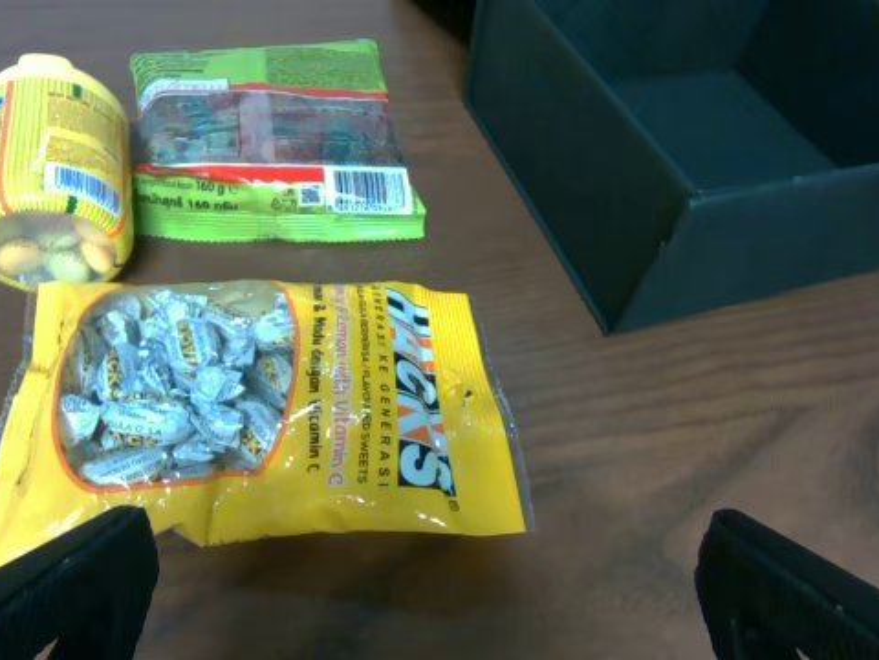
[INFO] fingers closest to the yellow packet @ (x=264, y=409) or the green packet @ (x=268, y=164): The yellow packet
